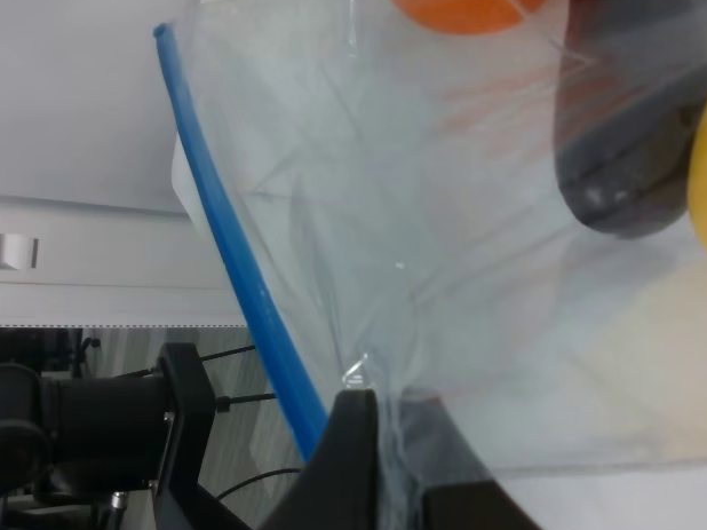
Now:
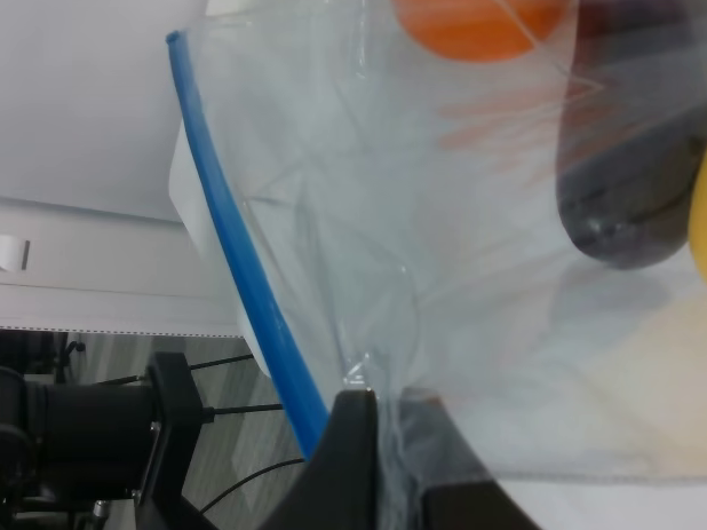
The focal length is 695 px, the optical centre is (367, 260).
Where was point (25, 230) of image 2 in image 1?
[32, 228]
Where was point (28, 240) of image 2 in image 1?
[36, 238]
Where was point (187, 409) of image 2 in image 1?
[199, 398]
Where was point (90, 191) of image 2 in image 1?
[93, 186]
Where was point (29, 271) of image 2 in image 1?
[38, 269]
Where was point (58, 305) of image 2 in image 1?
[69, 301]
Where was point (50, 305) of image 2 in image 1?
[61, 301]
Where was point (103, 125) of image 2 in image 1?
[102, 119]
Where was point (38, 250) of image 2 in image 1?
[47, 247]
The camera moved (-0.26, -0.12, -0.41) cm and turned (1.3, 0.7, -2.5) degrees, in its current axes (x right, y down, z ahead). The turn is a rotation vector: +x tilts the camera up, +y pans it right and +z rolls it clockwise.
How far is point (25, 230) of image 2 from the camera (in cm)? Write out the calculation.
In image 1: (32, 228)
Lens distortion: small
With the camera's turn undone = (32, 228) rotated by (-1.3, -0.7, 2.5) degrees = (23, 229)
Parallax in x = 23 - 25 = -2 px, too small to triangulate
Estimated depth ~ 135.4 cm
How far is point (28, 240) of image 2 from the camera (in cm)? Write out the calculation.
In image 1: (36, 238)
Lens distortion: small
With the camera's turn undone = (36, 238) rotated by (-1.3, -0.7, 2.5) degrees = (27, 239)
Parallax in x = 27 - 28 = -1 px, too small to triangulate
Estimated depth ~ 137.1 cm
